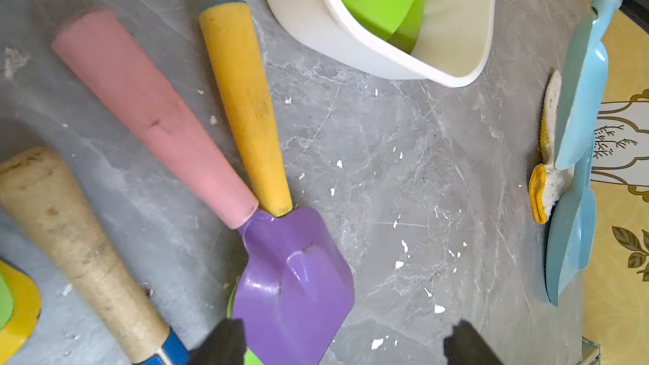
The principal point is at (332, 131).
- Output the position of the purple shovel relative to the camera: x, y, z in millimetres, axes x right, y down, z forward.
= (-20, 78, 192)
